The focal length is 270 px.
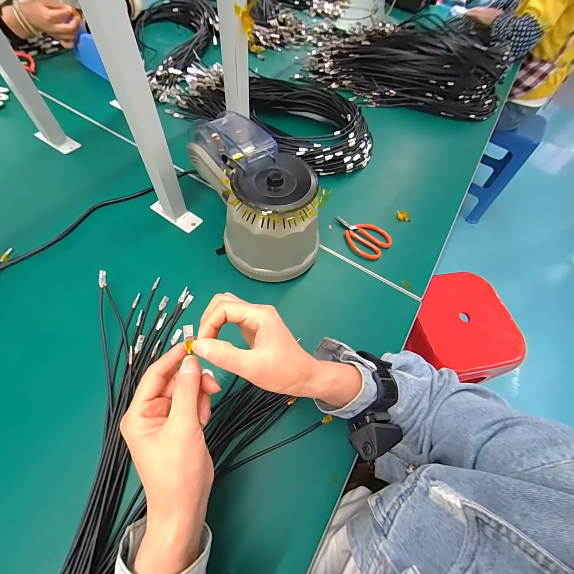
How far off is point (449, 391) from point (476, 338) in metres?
0.596

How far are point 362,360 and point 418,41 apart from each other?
930 millimetres

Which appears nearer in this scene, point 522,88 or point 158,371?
point 158,371

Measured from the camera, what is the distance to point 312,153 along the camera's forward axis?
1.860 feet

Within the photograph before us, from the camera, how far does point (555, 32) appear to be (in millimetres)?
1029

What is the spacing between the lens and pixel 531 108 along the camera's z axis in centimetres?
121.2

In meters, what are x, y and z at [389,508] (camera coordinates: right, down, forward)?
(0.099, 0.214, 0.265)

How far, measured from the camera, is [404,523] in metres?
0.241

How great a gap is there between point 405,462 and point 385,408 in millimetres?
242

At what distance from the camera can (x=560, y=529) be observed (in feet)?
0.499

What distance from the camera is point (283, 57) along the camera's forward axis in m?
0.893

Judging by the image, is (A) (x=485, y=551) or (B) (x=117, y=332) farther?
(B) (x=117, y=332)

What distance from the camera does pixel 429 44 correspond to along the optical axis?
732 mm

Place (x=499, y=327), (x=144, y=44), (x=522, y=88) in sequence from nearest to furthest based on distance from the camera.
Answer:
(x=499, y=327) < (x=144, y=44) < (x=522, y=88)

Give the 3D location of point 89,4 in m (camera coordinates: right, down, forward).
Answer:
(-0.184, -0.264, 0.257)

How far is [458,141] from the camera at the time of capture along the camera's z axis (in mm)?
789

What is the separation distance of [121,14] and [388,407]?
1.631 feet

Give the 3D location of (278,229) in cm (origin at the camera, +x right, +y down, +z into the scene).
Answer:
(-1.1, -7.9, 37.4)

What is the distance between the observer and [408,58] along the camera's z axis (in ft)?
2.583

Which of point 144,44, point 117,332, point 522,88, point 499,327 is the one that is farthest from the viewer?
point 522,88

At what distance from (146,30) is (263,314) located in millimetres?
1161

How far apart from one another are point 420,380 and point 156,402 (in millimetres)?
270

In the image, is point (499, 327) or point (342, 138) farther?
point (499, 327)
